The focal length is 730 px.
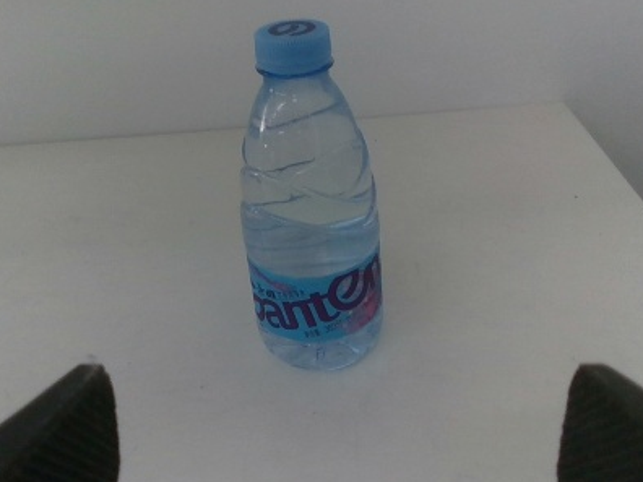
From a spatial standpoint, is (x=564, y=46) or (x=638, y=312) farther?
(x=564, y=46)

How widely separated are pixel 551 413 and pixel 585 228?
0.169 m

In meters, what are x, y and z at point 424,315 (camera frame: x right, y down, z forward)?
(0.056, 0.041, 0.402)

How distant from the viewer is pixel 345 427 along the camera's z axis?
1.103 ft

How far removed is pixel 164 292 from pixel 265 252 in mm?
123

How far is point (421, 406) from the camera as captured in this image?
1.132ft

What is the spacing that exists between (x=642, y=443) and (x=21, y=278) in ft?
1.385

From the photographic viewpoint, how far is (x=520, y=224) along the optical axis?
1.565ft

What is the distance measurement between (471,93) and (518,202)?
0.170 m

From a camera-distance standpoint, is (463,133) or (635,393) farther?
(463,133)

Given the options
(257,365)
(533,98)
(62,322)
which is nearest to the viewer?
(257,365)

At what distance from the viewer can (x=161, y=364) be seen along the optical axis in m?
0.378

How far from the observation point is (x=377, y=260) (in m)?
0.355

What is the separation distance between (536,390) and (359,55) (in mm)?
353

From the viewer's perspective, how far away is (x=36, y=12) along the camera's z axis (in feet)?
1.891

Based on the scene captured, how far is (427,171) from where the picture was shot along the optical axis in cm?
54.8

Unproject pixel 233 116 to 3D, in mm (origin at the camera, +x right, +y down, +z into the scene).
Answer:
(-77, -109, 634)

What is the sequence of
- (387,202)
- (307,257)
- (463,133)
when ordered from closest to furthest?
(307,257) < (387,202) < (463,133)

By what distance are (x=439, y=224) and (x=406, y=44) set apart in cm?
20.1

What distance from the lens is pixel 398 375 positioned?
14.30 inches

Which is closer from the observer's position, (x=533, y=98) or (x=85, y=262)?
(x=85, y=262)

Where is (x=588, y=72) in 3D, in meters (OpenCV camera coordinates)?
(0.227, -0.144, 0.635)

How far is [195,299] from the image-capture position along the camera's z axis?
424 mm
